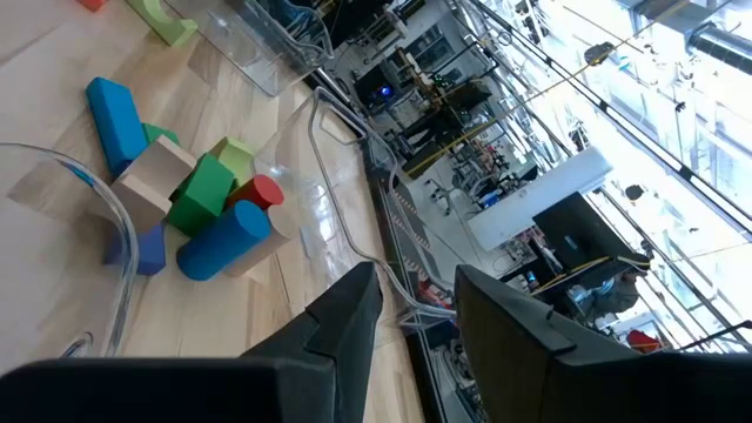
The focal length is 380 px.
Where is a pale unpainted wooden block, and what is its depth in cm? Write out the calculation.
Location: (280, 219)
Edge pixels: (231, 274), (289, 216)
Size in pixels = √((289 - 231)² + (274 - 216)²) = 82 px
True size ≈ 6.4 cm
Distance = focal length × true size / size in pixels = 380 × 6.4 / 82 = 29.7 cm
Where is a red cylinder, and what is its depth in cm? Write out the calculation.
Location: (260, 189)
Edge pixels: (234, 190), (282, 193)
Size in pixels = √((282 - 234)² + (193 - 190)²) = 48 px
True size ≈ 3.6 cm
Distance = focal length × true size / size in pixels = 380 × 3.6 / 48 = 28.5 cm
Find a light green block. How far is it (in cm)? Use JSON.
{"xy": [176, 29], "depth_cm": 39.9}
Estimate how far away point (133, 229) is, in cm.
21.5
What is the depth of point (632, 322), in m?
3.61
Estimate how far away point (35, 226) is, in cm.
19.7
